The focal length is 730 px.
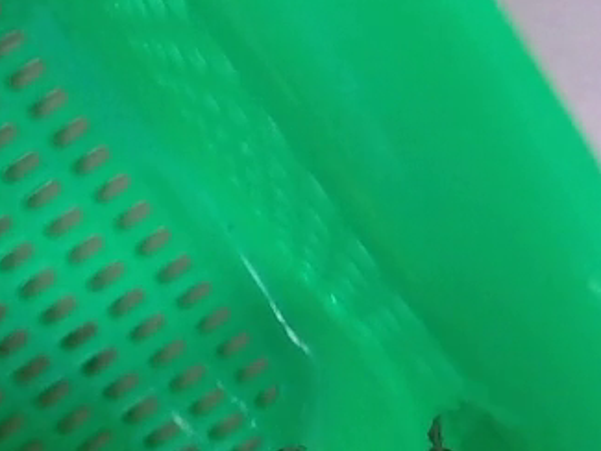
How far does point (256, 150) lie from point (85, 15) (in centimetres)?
4.0

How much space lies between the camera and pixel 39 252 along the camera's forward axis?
0.15 meters

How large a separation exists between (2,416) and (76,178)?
0.169 ft

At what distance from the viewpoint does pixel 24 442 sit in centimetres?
15.3

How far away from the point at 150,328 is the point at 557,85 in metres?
0.10

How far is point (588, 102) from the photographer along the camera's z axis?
0.15m

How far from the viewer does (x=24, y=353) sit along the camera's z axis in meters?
0.15

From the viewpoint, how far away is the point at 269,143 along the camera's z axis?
0.472ft

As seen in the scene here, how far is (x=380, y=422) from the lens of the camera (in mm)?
153

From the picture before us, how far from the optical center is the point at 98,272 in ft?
0.49

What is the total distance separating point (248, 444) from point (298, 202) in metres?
0.05

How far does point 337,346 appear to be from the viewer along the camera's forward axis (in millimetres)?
153

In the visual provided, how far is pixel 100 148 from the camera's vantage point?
14.6 cm

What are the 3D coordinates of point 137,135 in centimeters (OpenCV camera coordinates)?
(-3.2, -1.7, 14.6)

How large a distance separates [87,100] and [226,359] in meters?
0.06

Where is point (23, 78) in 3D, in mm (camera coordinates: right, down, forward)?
(-53, -28, 144)

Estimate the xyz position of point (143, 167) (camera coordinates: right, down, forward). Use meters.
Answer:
(-0.031, -0.011, 0.147)

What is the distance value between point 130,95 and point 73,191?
22 millimetres
